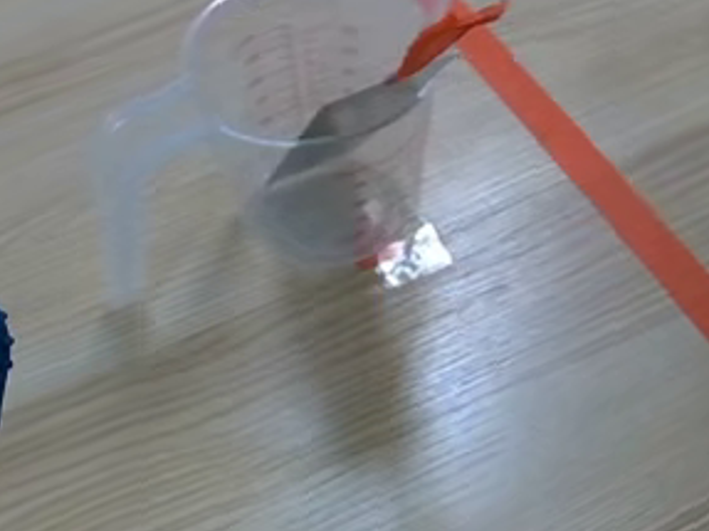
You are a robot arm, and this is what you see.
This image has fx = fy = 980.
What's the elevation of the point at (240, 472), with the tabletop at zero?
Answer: about 0.000 m
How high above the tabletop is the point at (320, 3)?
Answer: about 0.076 m
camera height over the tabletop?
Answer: about 0.311 m
